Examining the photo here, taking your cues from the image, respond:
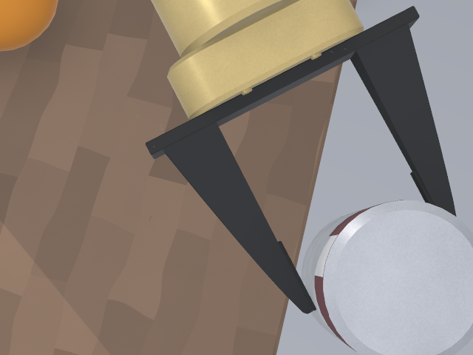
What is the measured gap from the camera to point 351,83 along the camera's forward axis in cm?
147.9

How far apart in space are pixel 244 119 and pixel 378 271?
21.8cm

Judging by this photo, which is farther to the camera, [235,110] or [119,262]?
[119,262]

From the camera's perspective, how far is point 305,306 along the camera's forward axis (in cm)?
47.8

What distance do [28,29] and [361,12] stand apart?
38.60 inches

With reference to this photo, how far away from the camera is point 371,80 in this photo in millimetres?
480

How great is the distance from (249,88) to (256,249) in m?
0.07

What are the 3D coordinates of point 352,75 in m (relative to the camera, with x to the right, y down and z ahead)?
(0.159, -0.139, 1.484)

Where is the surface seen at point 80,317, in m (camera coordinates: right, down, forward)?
(-0.082, 0.074, 0.574)

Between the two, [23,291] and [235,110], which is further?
[23,291]

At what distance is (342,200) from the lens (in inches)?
55.54

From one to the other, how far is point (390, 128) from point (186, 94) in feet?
0.31

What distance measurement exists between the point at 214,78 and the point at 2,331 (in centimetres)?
19.6

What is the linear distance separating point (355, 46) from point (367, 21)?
41.79 inches

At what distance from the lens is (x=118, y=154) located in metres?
0.61

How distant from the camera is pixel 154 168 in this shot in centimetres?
60.9

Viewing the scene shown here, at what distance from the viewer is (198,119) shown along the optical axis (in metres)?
0.47

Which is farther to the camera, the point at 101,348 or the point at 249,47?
the point at 101,348

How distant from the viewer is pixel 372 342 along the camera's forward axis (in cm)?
42.1

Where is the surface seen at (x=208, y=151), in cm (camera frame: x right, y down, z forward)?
(-1.2, -1.2, 47.6)

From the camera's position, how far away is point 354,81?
4.858ft
